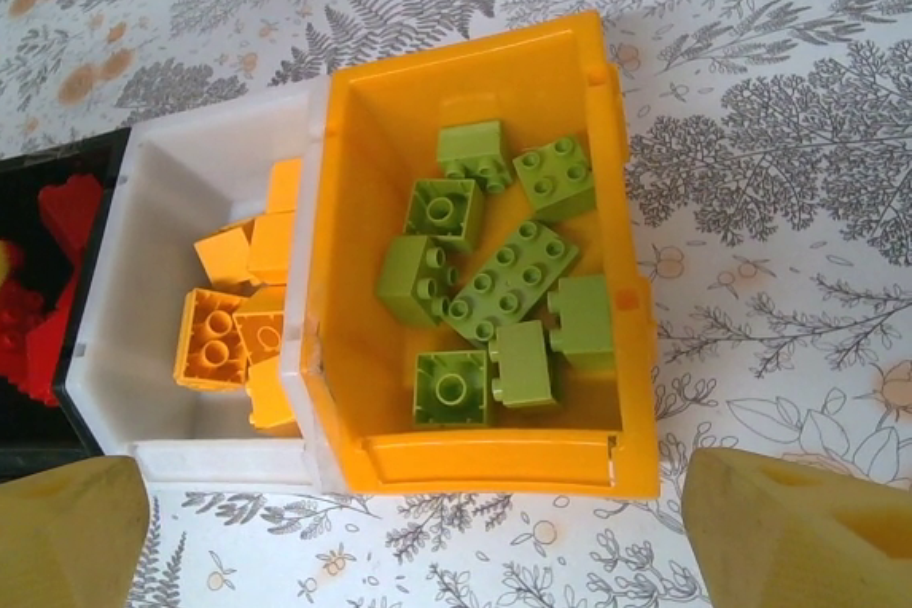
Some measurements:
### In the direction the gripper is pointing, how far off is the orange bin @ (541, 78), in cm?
20.3 centimeters.

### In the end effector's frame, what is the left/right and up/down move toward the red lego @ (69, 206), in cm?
Left: 18.9 centimeters, down: 5.5 centimeters.

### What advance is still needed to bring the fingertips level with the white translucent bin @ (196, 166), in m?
0.262 meters.

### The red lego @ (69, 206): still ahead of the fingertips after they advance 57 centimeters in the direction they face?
No.

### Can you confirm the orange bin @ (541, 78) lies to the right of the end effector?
Yes.

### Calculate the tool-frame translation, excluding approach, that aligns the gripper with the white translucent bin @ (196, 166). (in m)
Left: 0.116 meters, down: 0.034 meters.

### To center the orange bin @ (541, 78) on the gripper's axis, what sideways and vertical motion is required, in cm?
Right: 5.8 centimeters, up: 2.3 centimeters.

